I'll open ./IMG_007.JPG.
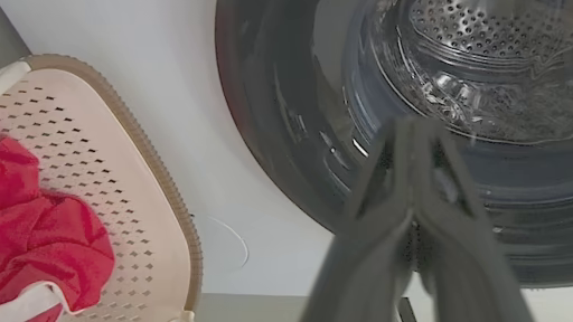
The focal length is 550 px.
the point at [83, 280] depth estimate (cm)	59.1
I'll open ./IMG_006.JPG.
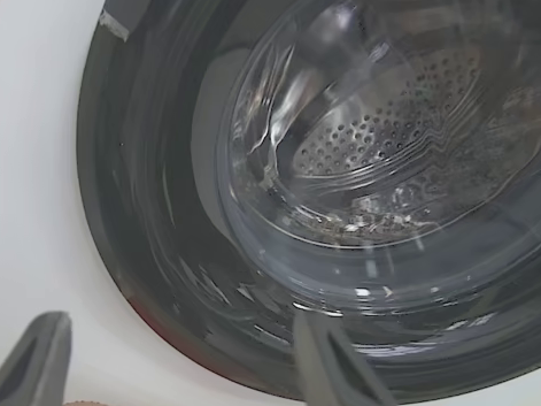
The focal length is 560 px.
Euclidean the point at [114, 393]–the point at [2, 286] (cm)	18.0
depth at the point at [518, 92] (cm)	48.7
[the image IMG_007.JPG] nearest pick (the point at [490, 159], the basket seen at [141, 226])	point at [490, 159]
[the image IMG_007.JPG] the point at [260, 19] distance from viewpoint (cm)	47.2
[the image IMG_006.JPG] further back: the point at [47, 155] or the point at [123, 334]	point at [123, 334]
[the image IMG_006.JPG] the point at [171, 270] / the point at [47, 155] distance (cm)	14.2
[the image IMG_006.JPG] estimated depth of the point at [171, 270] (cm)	48.8
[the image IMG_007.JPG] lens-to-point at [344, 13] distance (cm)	46.7
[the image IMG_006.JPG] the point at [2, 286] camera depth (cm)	53.1
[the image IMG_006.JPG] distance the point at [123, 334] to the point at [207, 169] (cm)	21.2
